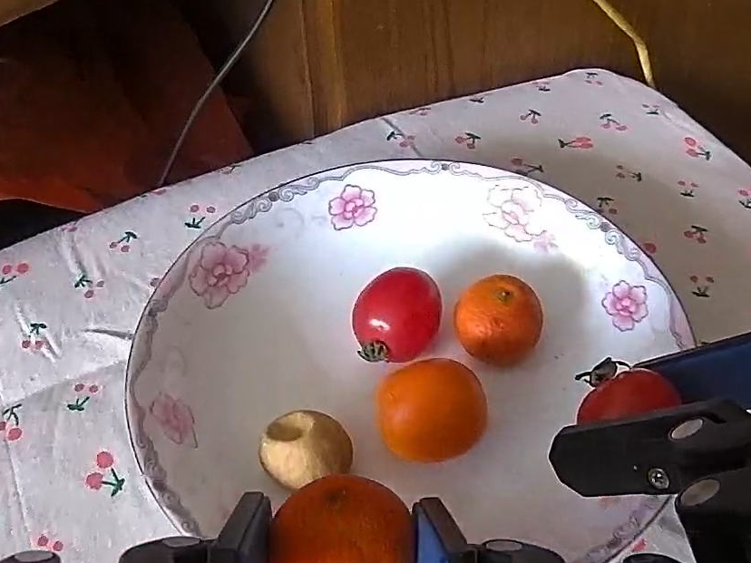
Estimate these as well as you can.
### Of the dark red tomato at 399,307 and the small red tomato-like fruit at 626,389, which lies nearer to the camera?
The small red tomato-like fruit

### dist the small orange citrus fruit at 500,311 to the dark red tomato at 399,307?
1.3 inches

### Measure the width of the small orange citrus fruit at 500,311 from the image.
1.2 inches

